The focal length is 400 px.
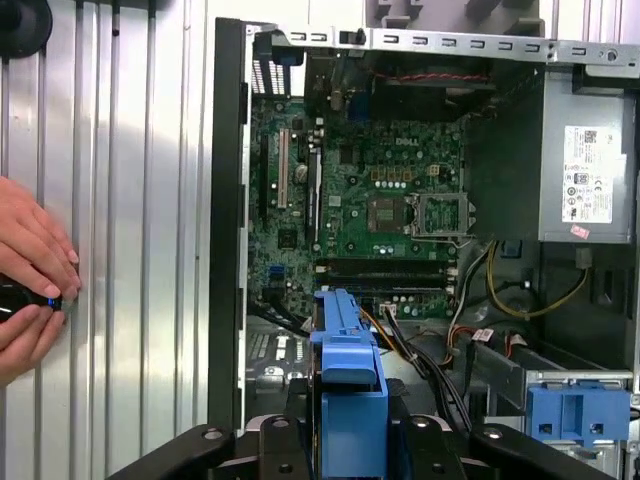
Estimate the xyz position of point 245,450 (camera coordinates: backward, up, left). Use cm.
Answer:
(-10.9, -5.7, 2.0)

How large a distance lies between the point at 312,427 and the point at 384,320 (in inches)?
11.98

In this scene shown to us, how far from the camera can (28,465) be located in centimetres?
45.6

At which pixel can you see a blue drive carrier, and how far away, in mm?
(575,411), 314 mm

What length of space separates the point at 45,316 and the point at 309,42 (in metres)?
0.38

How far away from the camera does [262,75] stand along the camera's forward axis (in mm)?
380

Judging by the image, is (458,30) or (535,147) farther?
(458,30)

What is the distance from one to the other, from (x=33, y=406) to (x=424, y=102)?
1.764ft

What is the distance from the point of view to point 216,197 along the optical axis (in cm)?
28.6

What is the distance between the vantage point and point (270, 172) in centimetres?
44.0

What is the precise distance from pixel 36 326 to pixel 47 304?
24 mm

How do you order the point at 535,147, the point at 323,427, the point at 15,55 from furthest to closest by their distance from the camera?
the point at 15,55 → the point at 535,147 → the point at 323,427

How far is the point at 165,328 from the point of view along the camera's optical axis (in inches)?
18.12

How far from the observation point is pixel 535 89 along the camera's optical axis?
326mm

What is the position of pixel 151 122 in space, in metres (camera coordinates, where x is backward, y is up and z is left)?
(-0.454, 0.141, 0.191)

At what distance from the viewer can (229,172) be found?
11.28 inches

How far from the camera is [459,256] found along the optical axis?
468 mm

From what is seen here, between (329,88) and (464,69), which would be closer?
(464,69)
